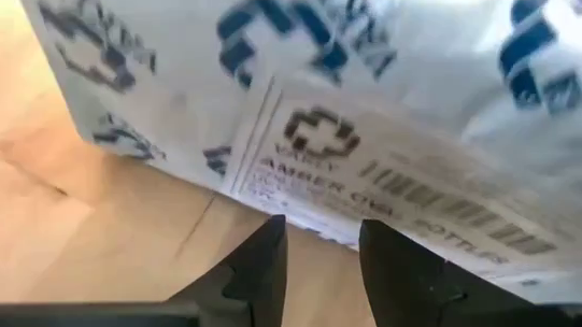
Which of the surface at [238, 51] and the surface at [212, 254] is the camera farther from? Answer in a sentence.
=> The surface at [212, 254] is the farther one.
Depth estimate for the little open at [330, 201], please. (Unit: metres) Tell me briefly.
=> 0.108 m.
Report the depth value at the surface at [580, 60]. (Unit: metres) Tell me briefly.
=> Somewhere near 0.052 m.
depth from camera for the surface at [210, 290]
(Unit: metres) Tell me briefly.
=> 0.061 m.
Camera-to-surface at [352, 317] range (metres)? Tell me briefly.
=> About 0.141 m.
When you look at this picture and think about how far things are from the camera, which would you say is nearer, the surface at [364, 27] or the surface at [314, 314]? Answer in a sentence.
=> It's the surface at [364, 27].
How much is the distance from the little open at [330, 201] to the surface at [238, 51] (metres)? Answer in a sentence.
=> It's about 0.056 m.
